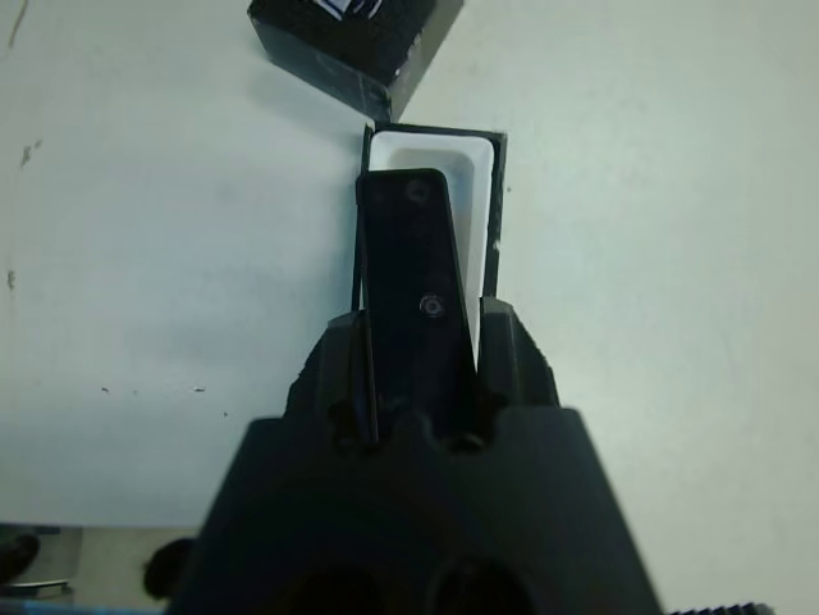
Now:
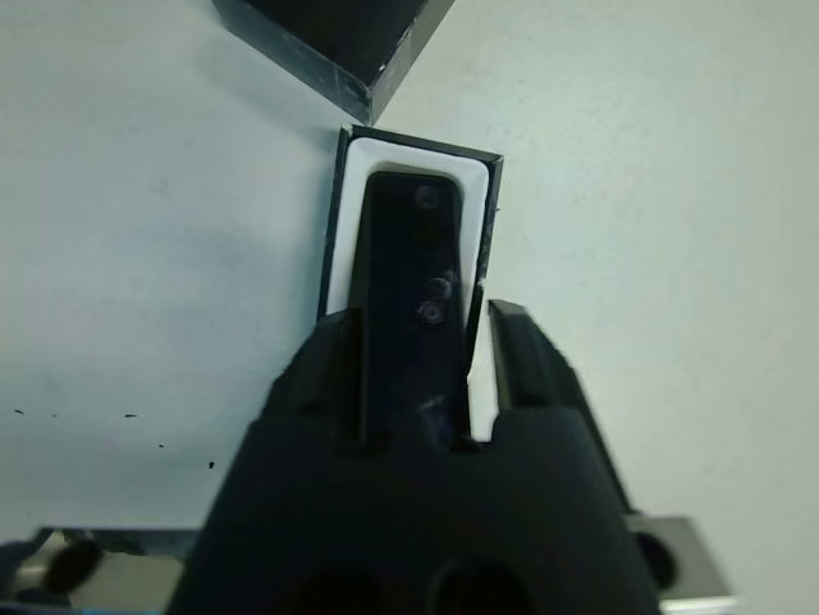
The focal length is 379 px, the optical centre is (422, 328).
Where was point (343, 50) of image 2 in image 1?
[364, 61]
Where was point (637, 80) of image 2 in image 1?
[634, 63]
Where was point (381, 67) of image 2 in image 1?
[397, 72]
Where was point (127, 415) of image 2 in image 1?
[197, 390]
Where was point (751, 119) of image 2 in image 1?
[753, 87]
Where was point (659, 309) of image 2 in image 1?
[681, 273]
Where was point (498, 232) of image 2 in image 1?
[513, 210]
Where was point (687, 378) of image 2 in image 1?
[719, 341]
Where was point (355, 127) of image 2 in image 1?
[376, 123]
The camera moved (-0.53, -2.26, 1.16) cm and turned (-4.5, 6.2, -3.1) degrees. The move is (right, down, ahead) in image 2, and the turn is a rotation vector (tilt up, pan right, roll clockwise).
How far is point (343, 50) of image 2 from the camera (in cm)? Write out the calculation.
In image 1: (364, 61)
Lens distortion: small
Without the rotation = (364, 61) rotated by (4.5, -6.2, 3.1) degrees = (333, 3)
Shift in y = 3 - 50 = -47 px
Pixels from centre = 3 - 328 = -325 px
Depth = (focal length * move down - pixels from centre * move ahead) / shift = (379 * (-2.26) - (-325) * 1.16) / (-47) = (-856.54 - (-377)) / (-47) = -479.54 / (-47) = 10.2 cm
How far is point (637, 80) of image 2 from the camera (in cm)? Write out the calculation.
In image 1: (634, 63)
Lens distortion: small
Without the rotation = (634, 63) rotated by (4.5, -6.2, 3.1) degrees = (608, 44)
Shift in y = 44 - 80 = -36 px
Pixels from centre = 44 - 328 = -284 px
Depth = (focal length * move down - pixels from centre * move ahead) / shift = (379 * (-2.26) - (-284) * 1.16) / (-36) = (-856.54 - (-329.44)) / (-36) = -527.1 / (-36) = 14.6 cm
